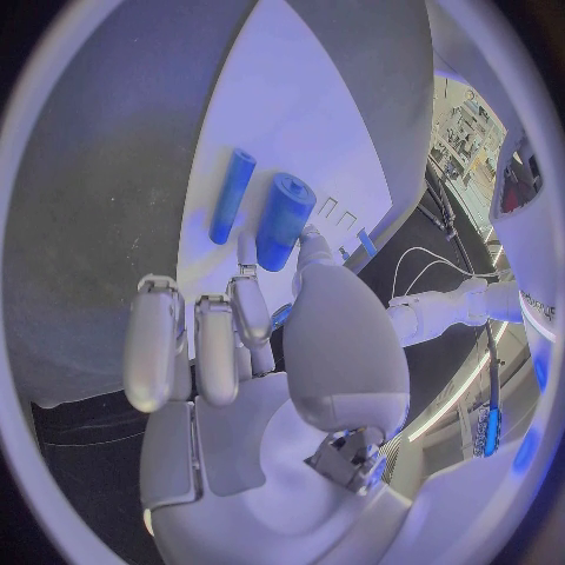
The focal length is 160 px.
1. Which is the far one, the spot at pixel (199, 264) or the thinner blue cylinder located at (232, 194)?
The spot at pixel (199, 264)
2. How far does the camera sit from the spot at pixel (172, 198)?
About 80 millimetres
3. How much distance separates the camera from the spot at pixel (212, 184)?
About 85 millimetres
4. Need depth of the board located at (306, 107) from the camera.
About 77 millimetres
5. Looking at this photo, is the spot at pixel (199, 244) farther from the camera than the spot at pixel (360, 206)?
No
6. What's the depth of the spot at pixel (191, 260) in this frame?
About 119 millimetres
